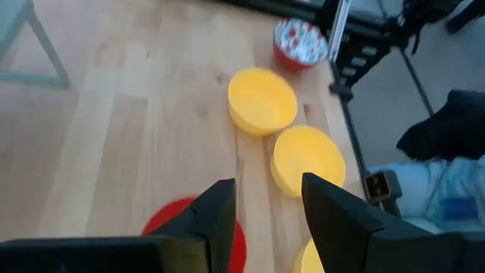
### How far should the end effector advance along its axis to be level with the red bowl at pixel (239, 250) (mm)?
130mm

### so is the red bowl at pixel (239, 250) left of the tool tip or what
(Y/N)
Y

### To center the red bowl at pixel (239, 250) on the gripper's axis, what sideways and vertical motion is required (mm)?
17mm to the left, then 168mm down

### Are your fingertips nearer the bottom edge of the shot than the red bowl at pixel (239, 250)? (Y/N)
N

